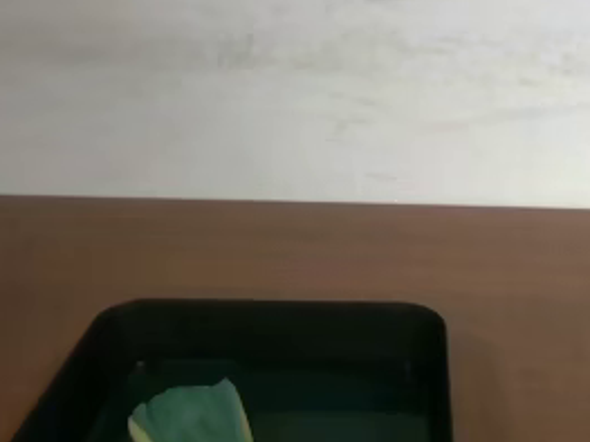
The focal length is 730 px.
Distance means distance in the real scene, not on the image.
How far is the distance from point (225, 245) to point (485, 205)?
218mm

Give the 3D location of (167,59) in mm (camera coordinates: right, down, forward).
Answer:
(-97, -124, 604)

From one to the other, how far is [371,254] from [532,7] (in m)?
0.218

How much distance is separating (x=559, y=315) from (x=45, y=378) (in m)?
0.309

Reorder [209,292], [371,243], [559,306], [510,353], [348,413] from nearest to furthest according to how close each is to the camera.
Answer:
[348,413]
[510,353]
[559,306]
[209,292]
[371,243]

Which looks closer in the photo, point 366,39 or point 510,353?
point 510,353

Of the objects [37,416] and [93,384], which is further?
[93,384]

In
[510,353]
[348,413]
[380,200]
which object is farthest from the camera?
[380,200]

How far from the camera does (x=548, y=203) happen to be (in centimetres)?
59.2

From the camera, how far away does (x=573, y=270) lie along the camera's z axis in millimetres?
495

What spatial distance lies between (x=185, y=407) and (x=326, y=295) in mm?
170

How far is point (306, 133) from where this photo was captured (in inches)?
23.89

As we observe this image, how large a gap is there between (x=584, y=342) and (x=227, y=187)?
1.098 feet

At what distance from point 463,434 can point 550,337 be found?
4.19 inches

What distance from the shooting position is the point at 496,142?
58.1 centimetres

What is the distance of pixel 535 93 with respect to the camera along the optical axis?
56.0 centimetres

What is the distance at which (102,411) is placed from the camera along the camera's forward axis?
38.5cm

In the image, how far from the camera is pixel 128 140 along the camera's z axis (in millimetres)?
639

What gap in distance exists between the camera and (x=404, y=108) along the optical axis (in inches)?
23.00

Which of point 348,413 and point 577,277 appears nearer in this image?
point 348,413

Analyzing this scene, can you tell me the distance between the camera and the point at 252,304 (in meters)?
0.405

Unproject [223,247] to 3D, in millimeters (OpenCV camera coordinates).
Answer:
(-52, 21, 560)

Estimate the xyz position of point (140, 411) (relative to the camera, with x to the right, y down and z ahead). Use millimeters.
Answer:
(-70, 88, 341)
